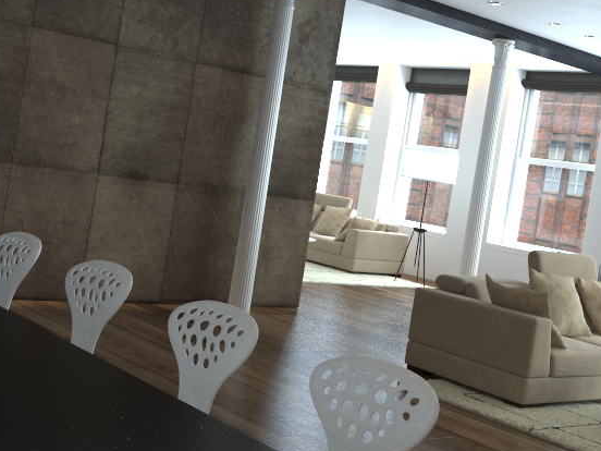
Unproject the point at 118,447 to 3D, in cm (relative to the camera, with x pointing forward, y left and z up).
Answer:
(181, 34, -41)

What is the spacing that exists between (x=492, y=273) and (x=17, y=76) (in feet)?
25.1

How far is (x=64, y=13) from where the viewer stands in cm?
698

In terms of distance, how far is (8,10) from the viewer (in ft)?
21.9

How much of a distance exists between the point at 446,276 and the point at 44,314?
2840mm

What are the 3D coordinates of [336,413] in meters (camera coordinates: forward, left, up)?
(2.53, -0.09, -0.48)

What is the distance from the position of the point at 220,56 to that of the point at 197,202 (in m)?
1.23

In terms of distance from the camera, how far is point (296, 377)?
238 inches

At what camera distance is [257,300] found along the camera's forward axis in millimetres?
8622

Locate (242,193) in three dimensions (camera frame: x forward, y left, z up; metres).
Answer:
(8.33, 0.50, 0.28)

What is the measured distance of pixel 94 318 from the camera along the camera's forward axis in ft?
11.5

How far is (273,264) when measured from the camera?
868cm

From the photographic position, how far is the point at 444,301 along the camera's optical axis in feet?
21.7

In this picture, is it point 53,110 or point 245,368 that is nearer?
point 245,368

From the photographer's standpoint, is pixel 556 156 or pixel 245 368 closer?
pixel 245 368

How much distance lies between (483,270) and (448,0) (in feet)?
16.2

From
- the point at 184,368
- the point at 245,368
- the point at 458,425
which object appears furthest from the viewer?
the point at 245,368

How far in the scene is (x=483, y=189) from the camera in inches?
394

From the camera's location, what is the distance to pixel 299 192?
28.7ft

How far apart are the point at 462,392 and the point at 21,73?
148 inches

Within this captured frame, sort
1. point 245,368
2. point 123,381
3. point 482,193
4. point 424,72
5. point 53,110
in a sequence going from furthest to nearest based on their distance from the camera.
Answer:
point 424,72 → point 482,193 → point 53,110 → point 245,368 → point 123,381

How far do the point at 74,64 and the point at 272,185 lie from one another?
2214mm

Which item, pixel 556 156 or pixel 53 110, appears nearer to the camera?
pixel 53 110
